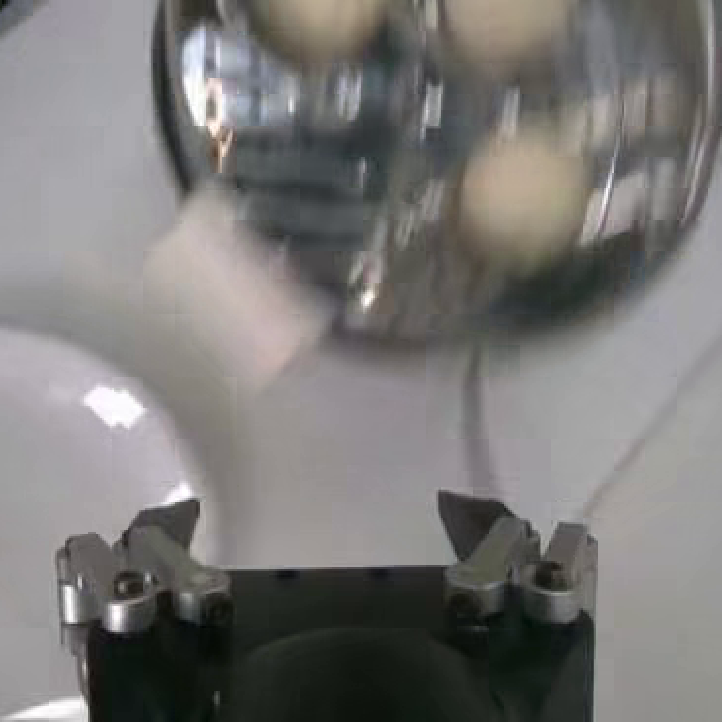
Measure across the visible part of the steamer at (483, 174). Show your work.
True span ≈ 27.7 cm
Endpoints: (173, 174), (711, 174)
Apparent span = 711 - 173 = 538 px
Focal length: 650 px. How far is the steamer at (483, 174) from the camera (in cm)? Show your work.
Distance = focal length * true span / apparent span = 650 * 27.7 / 538 = 33.5 cm
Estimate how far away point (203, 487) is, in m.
0.477
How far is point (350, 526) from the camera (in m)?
0.523
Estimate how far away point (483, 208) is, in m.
0.360
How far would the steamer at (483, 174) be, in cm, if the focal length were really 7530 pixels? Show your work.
Distance = focal length * true span / apparent span = 7530 * 27.7 / 538 = 387.7 cm
